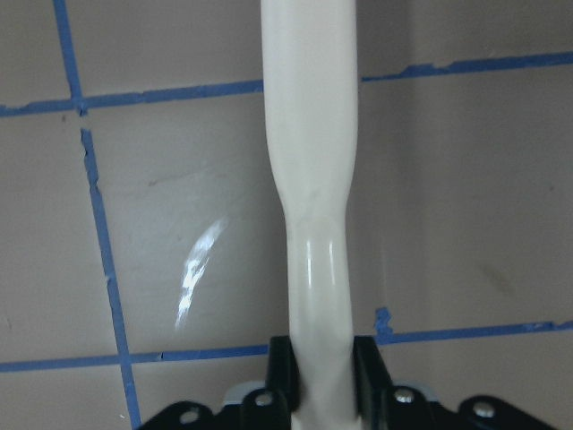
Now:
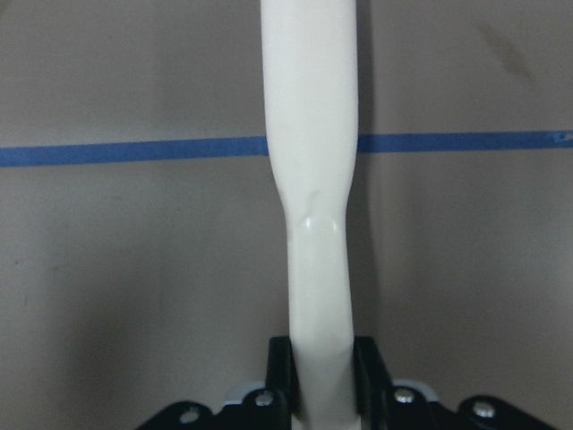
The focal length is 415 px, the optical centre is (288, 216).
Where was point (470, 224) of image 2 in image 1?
[470, 380]
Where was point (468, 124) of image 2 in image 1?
[471, 325]
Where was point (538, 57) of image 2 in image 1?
[517, 284]
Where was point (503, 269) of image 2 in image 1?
hidden
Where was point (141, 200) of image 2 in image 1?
hidden
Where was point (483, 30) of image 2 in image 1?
[481, 271]
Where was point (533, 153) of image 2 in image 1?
[511, 339]
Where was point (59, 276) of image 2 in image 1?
hidden
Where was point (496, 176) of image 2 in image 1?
[487, 354]
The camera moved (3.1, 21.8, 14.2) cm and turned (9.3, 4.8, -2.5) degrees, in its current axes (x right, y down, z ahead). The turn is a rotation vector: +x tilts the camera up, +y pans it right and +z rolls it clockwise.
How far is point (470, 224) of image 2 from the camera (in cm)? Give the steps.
In image 1: (470, 380)
Lens distortion: small
With the camera's turn undone = (470, 380) rotated by (-9.3, -4.8, 2.5) degrees = (434, 464)
Disparity in y = 464 - 224 = 240 px
Pixels from centre = 464 - 216 = 248 px
Depth = (focal length * move down - pixels from centre * move ahead) / disparity = (415 * 21.8 - 248 * 14.2) / 240 = (9047 - 3521.6) / 240 = 5525.4 / 240 = 23.0 cm
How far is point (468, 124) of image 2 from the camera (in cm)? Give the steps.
In image 1: (471, 325)
Lens distortion: small
With the camera's turn undone = (471, 325) rotated by (-9.3, -4.8, 2.5) degrees = (434, 403)
Disparity in y = 403 - 124 = 279 px
Pixels from centre = 403 - 216 = 187 px
Depth = (focal length * move down - pixels from centre * move ahead) / disparity = (415 * 21.8 - 187 * 14.2) / 279 = (9047 - 2655.4) / 279 = 6391.6 / 279 = 22.9 cm
